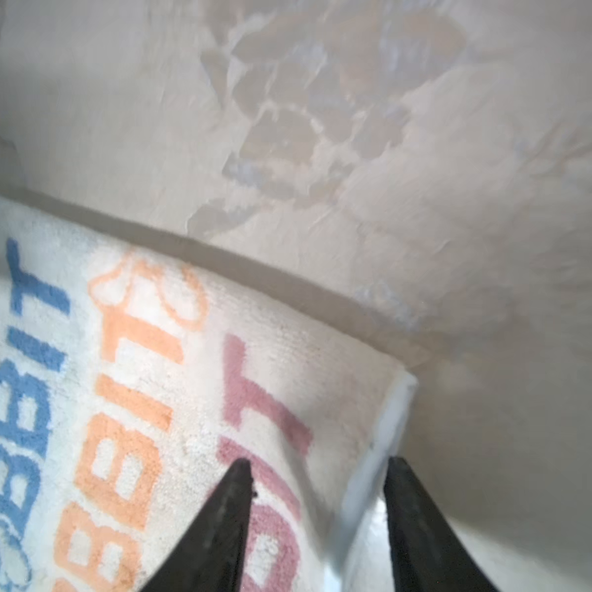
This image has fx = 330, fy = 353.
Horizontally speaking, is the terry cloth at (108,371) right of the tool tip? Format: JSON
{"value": false}
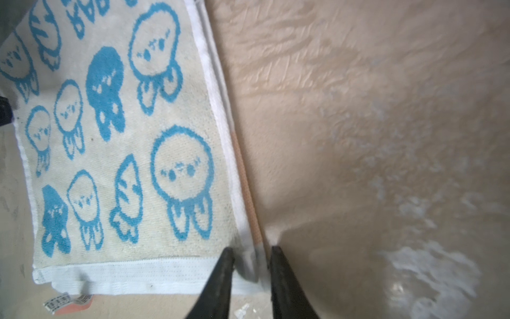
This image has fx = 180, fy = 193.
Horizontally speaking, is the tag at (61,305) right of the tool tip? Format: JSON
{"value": false}
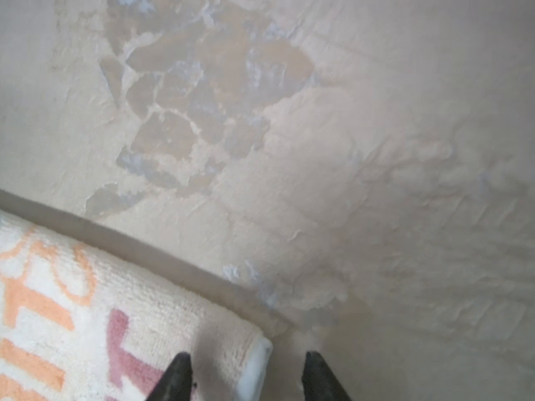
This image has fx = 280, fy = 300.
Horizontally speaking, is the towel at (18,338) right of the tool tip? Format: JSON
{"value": false}
